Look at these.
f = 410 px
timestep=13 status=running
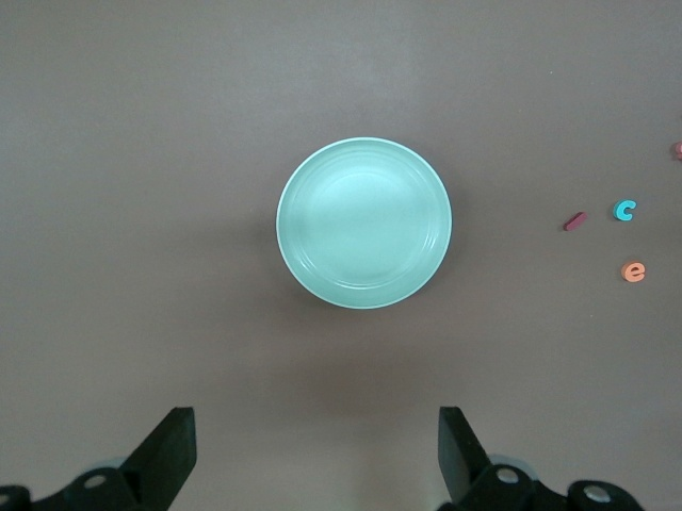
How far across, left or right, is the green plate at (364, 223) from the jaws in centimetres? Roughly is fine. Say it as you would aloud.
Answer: Three centimetres right.
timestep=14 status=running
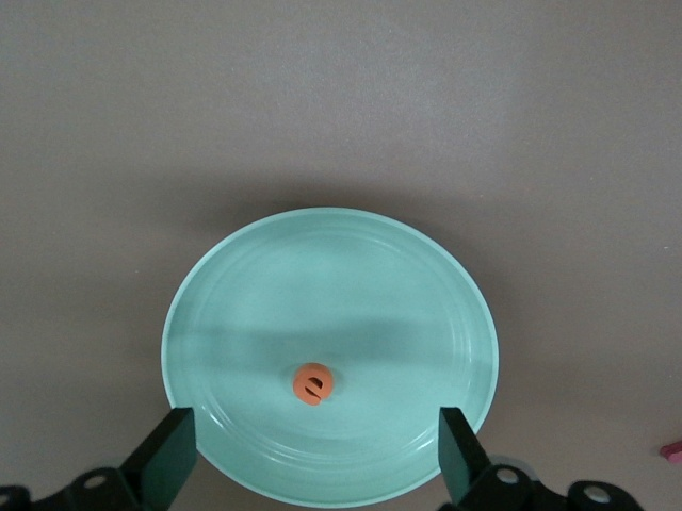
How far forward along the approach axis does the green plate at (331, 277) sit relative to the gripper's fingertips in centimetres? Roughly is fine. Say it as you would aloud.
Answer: Nine centimetres.
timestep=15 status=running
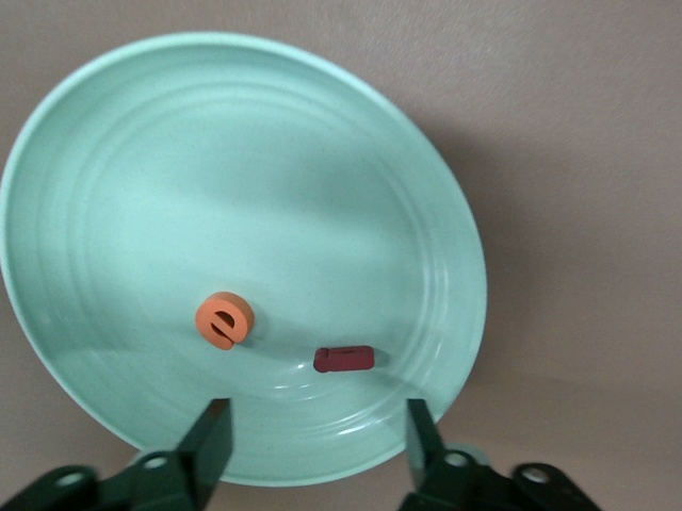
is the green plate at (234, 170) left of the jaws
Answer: Yes.
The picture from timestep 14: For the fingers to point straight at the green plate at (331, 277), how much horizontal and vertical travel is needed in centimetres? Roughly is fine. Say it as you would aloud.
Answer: Zero centimetres right, four centimetres up.
